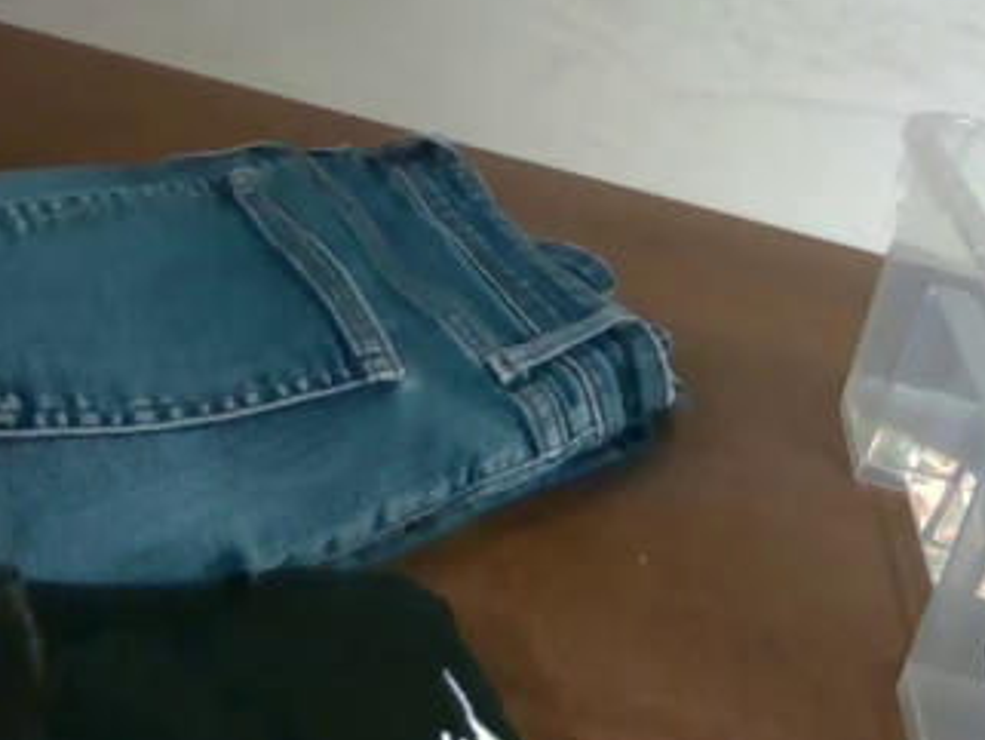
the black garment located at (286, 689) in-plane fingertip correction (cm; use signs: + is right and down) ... -5.5, 11.5
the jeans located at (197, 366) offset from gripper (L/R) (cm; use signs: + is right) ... -10.4
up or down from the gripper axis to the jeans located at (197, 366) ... down
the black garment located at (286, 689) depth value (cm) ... 22.7
